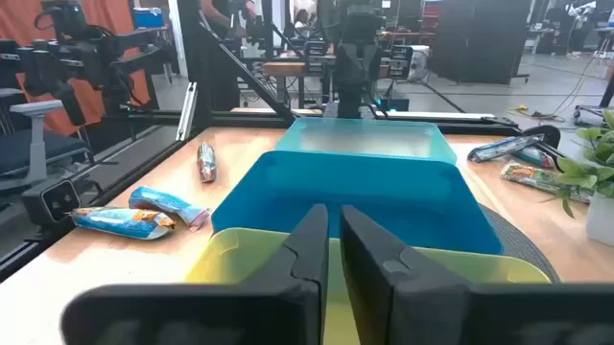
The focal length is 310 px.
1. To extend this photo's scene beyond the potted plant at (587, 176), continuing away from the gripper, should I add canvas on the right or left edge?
right
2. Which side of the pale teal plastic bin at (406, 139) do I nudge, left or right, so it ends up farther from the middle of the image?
left
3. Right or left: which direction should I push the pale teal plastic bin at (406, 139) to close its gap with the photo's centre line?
left
